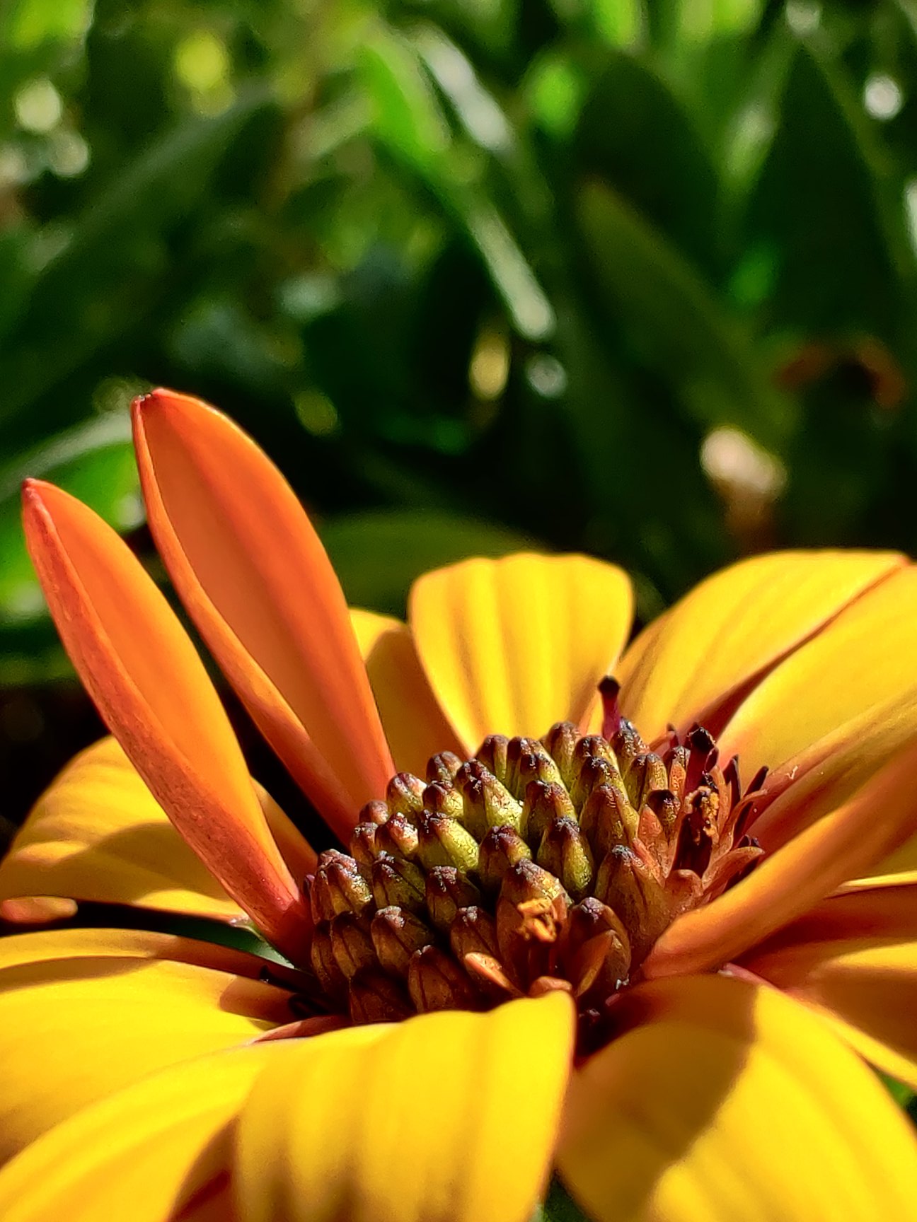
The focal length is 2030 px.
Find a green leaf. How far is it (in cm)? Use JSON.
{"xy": [676, 320], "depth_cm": 16.5}
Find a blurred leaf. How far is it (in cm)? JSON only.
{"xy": [453, 188], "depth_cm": 18.3}
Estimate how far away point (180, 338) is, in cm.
18.7
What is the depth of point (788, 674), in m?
0.123
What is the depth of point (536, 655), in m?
0.129
